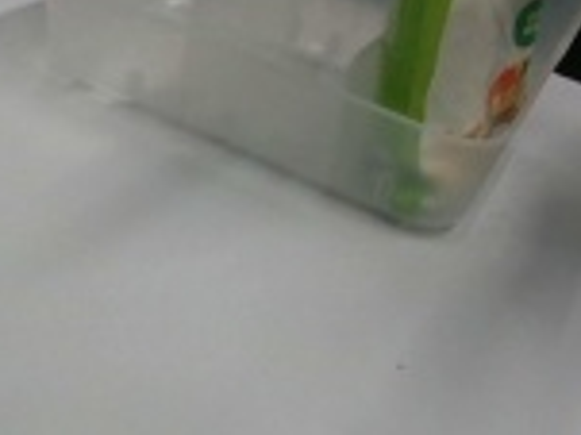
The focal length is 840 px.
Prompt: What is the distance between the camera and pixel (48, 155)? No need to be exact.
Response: 34 cm

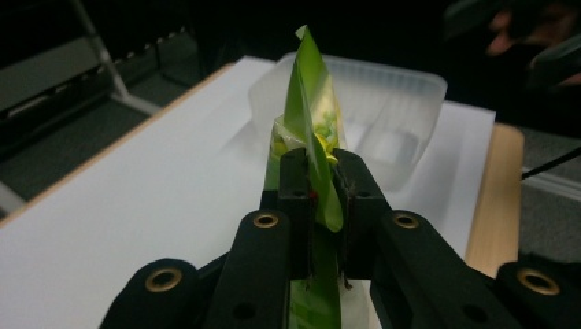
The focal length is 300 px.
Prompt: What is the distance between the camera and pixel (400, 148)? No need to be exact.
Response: 42 cm

